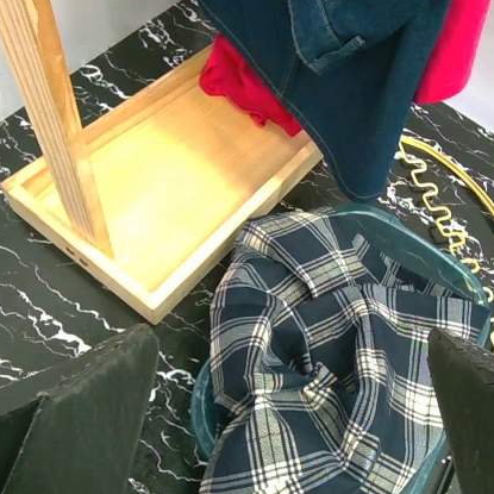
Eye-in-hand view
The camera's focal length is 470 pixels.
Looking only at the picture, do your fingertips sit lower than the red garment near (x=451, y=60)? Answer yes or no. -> Yes
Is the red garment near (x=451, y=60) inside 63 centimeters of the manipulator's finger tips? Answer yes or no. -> Yes
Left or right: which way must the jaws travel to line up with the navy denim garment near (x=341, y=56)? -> right
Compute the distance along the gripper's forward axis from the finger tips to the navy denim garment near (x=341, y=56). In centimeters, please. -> 37.1
